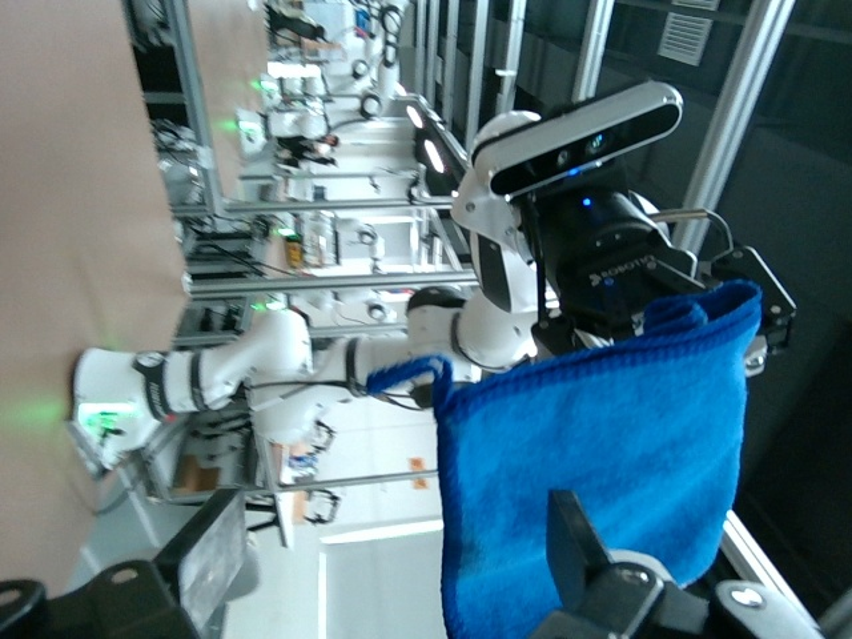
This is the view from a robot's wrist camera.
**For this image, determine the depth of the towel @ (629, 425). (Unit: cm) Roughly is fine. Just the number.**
18

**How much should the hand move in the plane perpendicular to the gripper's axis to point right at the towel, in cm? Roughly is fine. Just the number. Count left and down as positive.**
-8, -3

